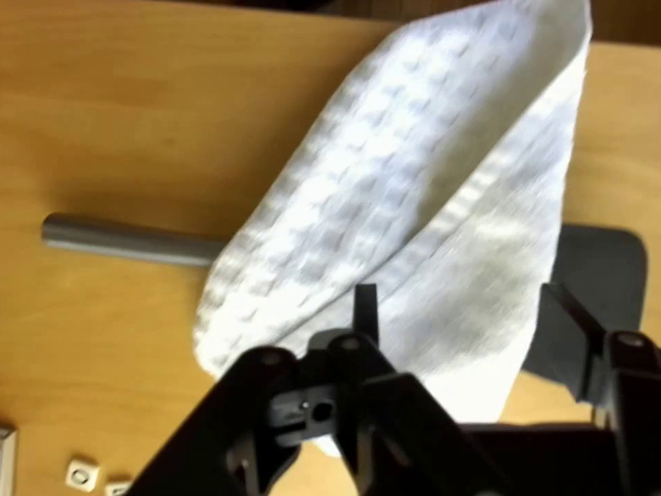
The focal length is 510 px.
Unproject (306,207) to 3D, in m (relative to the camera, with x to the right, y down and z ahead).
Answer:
(-0.012, -0.022, 0.272)

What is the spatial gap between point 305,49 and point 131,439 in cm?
28.1

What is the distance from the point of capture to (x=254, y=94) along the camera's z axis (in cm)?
30.0

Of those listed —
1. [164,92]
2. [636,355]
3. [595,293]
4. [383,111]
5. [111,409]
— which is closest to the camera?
[636,355]

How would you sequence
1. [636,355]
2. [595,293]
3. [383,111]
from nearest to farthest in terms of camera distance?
[636,355] → [595,293] → [383,111]

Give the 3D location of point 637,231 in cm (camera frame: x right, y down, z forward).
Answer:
(17.6, -1.0, 27.8)

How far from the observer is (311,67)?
0.292 metres

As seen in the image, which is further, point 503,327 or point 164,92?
point 164,92

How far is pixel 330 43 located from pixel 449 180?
0.337 feet

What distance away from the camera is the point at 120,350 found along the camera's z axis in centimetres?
34.7

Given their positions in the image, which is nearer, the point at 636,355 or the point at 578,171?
the point at 636,355

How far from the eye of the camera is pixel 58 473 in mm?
370

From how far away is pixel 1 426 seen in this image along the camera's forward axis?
36.8 centimetres

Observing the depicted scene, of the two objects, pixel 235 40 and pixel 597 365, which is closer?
pixel 597 365

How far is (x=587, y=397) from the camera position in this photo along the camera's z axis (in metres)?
0.131

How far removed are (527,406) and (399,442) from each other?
258 mm

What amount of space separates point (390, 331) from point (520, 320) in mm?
69

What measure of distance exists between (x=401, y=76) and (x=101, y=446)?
31.5cm

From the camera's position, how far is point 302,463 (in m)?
0.339

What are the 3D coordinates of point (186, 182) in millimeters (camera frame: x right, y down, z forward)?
(-87, -40, 317)

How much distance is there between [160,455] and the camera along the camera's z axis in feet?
0.295

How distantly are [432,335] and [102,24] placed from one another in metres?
0.261

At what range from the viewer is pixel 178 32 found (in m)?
0.300
